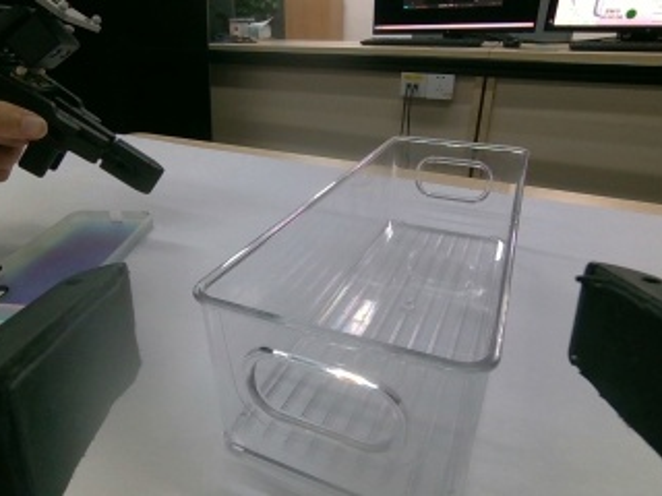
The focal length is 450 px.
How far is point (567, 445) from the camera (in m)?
0.187
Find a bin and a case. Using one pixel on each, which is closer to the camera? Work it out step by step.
Bin: at (371, 300), depth ≈ 28.1 cm
Case: at (54, 257), depth ≈ 33.0 cm
Depths: 28.1 < 33.0
Answer: bin
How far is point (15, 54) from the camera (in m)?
0.284
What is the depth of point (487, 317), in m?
0.265
